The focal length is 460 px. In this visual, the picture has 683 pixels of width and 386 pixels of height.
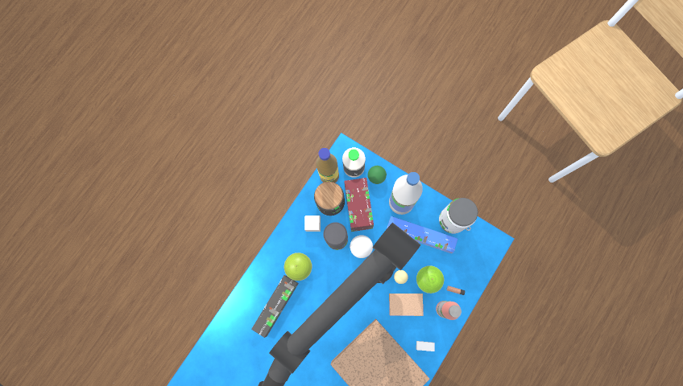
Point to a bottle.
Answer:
(327, 166)

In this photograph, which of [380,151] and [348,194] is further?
[380,151]

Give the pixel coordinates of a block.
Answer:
(425,346)

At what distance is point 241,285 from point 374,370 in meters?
0.45

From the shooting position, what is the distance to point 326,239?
1247mm

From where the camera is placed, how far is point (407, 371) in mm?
1213

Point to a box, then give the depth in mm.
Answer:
[377, 361], 1220 mm

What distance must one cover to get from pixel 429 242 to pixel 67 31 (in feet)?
7.44

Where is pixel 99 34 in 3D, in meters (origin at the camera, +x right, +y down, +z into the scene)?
(-1.279, -0.841, 2.410)

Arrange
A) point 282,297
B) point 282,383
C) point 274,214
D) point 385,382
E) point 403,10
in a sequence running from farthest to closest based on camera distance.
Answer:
point 403,10
point 274,214
point 282,297
point 385,382
point 282,383

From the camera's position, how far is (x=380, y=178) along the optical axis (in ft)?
4.44

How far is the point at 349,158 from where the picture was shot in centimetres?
128.2

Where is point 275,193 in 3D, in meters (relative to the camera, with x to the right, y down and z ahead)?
(-0.320, 0.002, 2.192)

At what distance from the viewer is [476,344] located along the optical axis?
2.02m

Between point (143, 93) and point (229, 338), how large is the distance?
1536 mm

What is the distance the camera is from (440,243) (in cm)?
131.7

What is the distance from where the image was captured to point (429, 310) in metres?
1.31

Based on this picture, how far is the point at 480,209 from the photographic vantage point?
2.14 meters

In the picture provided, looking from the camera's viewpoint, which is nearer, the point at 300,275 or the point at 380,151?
the point at 300,275

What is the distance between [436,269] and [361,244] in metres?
0.22
